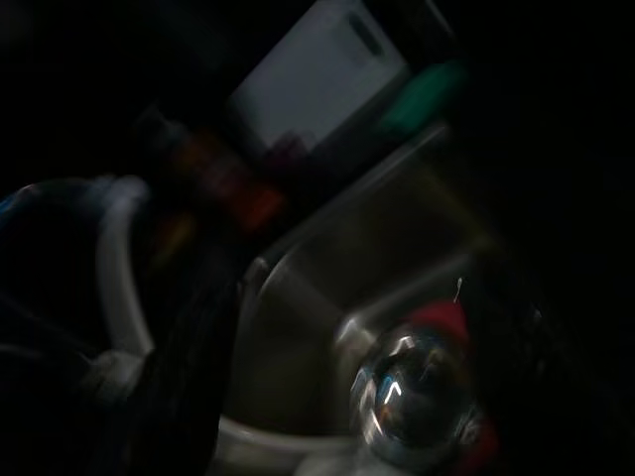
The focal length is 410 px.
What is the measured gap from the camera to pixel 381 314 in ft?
2.095

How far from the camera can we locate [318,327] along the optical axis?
627mm

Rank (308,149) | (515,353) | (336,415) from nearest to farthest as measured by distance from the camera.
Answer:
(515,353) < (336,415) < (308,149)

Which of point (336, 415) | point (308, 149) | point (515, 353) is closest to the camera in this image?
point (515, 353)

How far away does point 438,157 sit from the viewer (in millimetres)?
509

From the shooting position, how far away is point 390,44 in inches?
26.33

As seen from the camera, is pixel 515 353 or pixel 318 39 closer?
pixel 515 353

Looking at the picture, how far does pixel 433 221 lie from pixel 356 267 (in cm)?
13.3

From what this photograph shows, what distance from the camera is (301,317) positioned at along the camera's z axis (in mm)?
614

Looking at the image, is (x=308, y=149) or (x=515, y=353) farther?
(x=308, y=149)

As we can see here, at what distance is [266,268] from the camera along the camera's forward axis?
615 millimetres

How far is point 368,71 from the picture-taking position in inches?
27.39

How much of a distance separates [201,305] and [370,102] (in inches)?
26.79

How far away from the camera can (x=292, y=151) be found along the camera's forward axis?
2.367 ft

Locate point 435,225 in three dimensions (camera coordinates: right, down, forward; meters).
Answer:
(0.160, -0.016, 0.564)

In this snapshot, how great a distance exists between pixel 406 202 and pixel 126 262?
35.5 cm

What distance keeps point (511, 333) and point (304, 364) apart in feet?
1.720

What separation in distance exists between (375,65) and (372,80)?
0.082ft

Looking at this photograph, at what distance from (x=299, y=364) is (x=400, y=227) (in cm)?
24.1

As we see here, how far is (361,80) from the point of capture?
70.6 centimetres

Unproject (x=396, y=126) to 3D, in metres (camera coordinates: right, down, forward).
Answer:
(0.097, -0.142, 0.517)

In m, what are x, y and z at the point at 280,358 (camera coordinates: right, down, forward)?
(-0.055, 0.166, 0.552)
